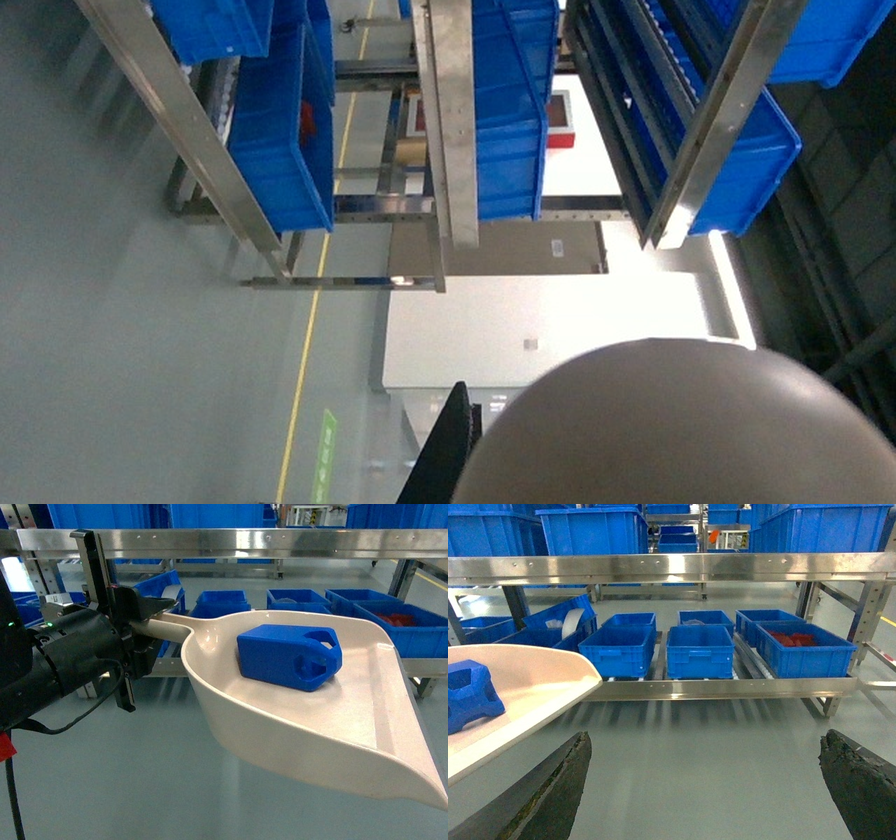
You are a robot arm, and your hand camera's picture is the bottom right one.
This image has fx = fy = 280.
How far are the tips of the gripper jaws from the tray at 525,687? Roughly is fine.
26cm
